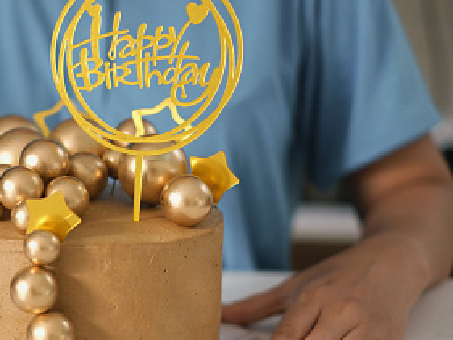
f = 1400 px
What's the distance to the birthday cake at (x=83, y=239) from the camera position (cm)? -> 79.2 centimetres
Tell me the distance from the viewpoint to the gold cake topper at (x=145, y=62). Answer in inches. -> 32.9 inches
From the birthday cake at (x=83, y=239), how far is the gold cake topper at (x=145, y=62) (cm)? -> 12.0 centimetres
